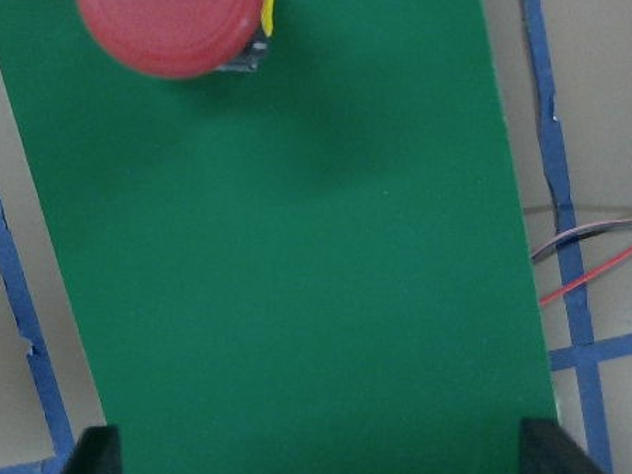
Seen from the camera, pixel (608,69) lies at a depth of 0.27 meters.
Pixel (213,170) sits 0.20 meters from the camera.
The depth of pixel (57,224) is 0.20 meters.
Pixel (418,471) is at a depth of 0.23 meters.
Relative to the camera, pixel (103,367) sits at a depth of 0.22 meters.
Straight-line distance, pixel (213,170) to pixel (418,471): 0.13 meters.
The segment joining pixel (293,142) and pixel (455,338) has a length of 0.08 meters.
Pixel (293,142) appears at a camera distance of 0.21 meters.
